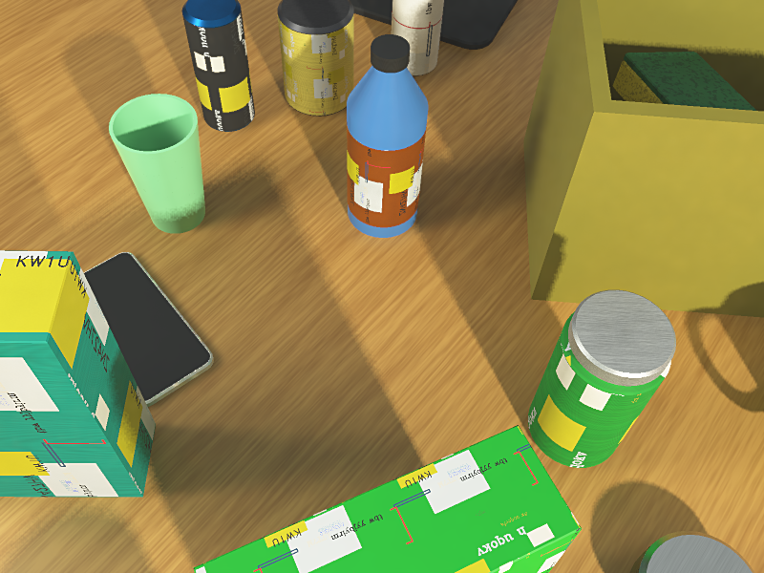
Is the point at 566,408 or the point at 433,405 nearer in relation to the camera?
the point at 566,408

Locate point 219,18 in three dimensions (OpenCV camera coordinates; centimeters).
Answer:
(-14.6, -24.0, 69.3)

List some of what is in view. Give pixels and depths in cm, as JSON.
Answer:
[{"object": "jar", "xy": [601, 376], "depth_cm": 49.1}, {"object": "phone", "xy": [147, 328], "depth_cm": 65.1}]

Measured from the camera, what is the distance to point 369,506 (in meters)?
0.363

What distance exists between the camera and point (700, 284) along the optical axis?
2.145ft

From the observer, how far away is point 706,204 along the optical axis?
1.886 ft

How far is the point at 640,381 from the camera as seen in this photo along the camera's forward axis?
0.487 meters

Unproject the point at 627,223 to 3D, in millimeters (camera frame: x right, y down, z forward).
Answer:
(190, -48, 598)

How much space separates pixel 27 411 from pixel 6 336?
0.264 feet

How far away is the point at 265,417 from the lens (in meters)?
0.616

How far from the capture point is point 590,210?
589 mm

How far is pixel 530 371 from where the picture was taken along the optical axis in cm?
64.8

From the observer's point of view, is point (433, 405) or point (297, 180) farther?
point (297, 180)

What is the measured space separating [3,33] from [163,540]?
24.84 inches

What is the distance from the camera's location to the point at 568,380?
516 millimetres

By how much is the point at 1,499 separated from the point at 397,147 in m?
0.404

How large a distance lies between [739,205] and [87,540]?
1.755 feet

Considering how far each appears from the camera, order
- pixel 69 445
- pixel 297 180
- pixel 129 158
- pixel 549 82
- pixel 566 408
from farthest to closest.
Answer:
pixel 297 180
pixel 549 82
pixel 129 158
pixel 566 408
pixel 69 445
